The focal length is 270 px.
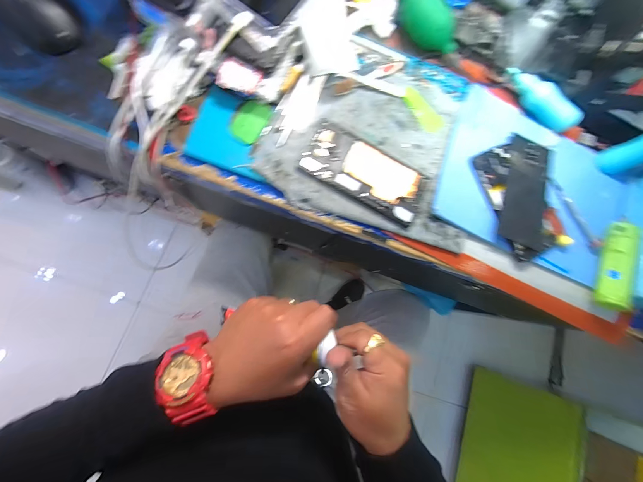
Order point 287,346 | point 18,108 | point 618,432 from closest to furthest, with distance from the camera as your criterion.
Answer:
1. point 287,346
2. point 18,108
3. point 618,432

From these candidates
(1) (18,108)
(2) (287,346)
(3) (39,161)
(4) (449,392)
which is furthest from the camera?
(4) (449,392)

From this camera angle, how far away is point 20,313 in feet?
4.164

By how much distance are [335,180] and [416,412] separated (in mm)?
1236

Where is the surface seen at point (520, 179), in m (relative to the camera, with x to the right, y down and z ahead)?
(0.273, -0.085, 0.373)

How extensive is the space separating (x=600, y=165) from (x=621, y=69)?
0.465 feet

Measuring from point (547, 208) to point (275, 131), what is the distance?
38.7 cm

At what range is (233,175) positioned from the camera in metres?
0.332

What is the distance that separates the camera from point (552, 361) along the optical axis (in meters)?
1.262

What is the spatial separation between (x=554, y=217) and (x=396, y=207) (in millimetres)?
231

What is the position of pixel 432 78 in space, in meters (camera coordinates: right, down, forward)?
(0.160, -0.235, 0.392)

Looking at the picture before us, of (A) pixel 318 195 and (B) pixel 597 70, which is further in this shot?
(B) pixel 597 70

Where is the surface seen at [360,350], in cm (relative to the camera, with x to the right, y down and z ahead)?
(3.7, 10.5, 25.9)

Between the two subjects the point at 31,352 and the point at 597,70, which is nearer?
the point at 597,70

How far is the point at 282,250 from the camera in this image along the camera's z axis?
1.066 m

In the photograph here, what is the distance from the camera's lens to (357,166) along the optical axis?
34.0 cm

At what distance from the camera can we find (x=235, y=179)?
1.091ft

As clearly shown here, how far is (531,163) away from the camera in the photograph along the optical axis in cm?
38.2

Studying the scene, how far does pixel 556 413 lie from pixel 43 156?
1911mm

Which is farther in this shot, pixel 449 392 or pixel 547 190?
pixel 449 392

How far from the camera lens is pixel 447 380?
3.834 ft

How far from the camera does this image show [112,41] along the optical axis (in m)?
0.328

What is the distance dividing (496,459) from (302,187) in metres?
1.467
